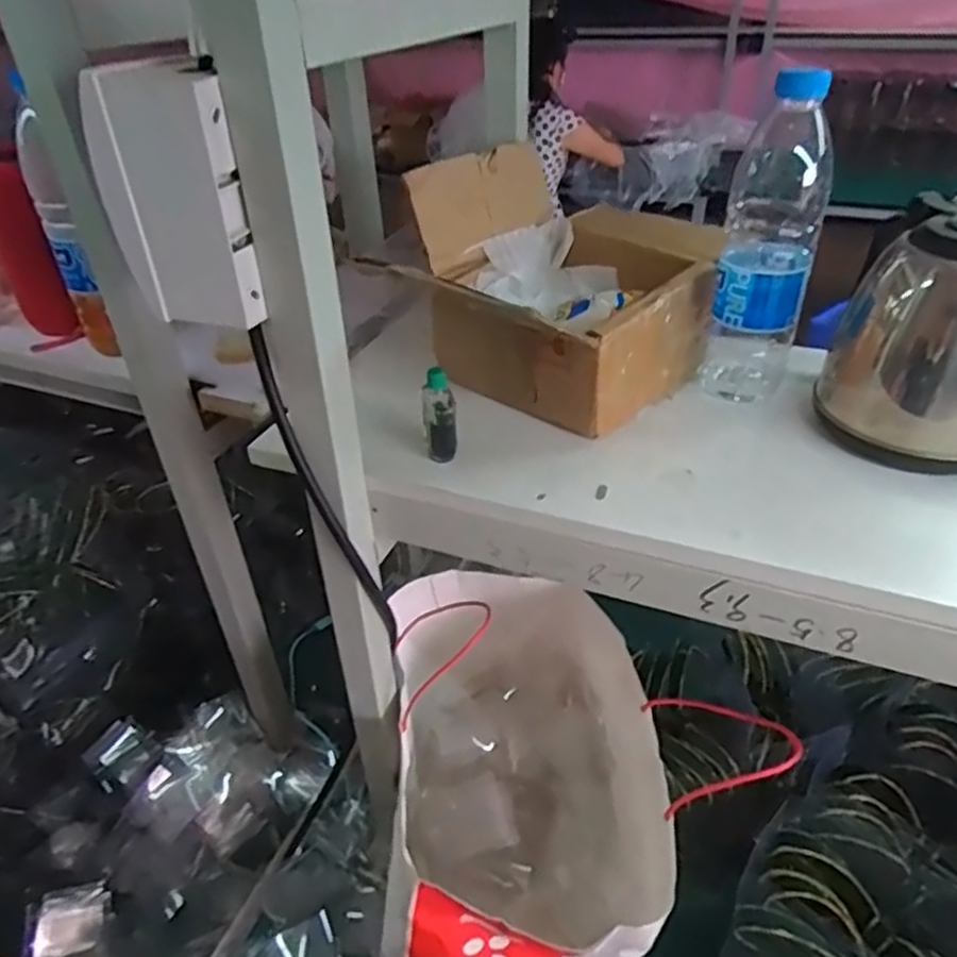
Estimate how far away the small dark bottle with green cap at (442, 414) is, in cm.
49.6
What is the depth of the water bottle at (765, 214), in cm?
51.9
